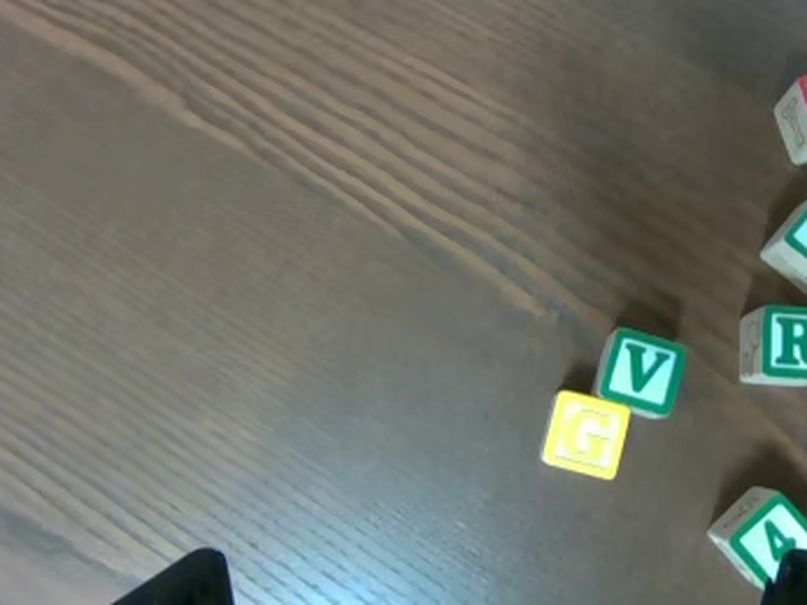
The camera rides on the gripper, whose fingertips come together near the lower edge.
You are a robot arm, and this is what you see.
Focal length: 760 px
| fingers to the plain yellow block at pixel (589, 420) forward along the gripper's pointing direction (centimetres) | 19 |
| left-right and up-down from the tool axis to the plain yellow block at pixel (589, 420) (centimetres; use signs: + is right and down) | +4, +10 |
